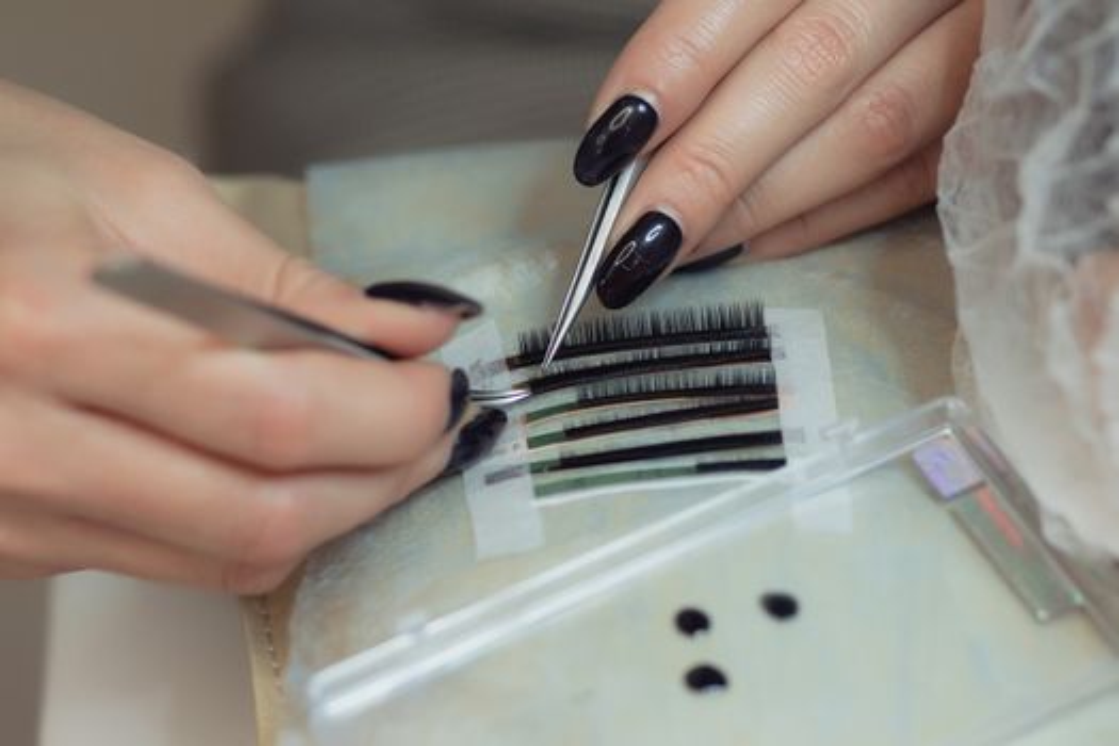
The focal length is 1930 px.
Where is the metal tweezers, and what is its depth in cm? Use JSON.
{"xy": [248, 316], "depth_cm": 40.2}
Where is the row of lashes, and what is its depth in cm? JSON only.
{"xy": [653, 395], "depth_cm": 49.5}
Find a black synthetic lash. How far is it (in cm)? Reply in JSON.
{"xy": [646, 331], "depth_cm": 51.0}
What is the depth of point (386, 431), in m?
0.427
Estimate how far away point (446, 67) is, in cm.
66.0
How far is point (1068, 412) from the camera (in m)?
0.437
